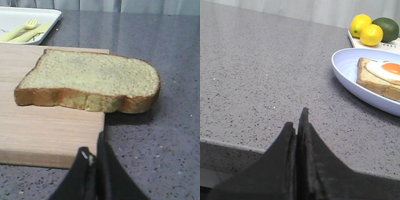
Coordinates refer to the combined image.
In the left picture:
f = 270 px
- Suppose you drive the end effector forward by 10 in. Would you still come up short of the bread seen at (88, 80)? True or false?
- false
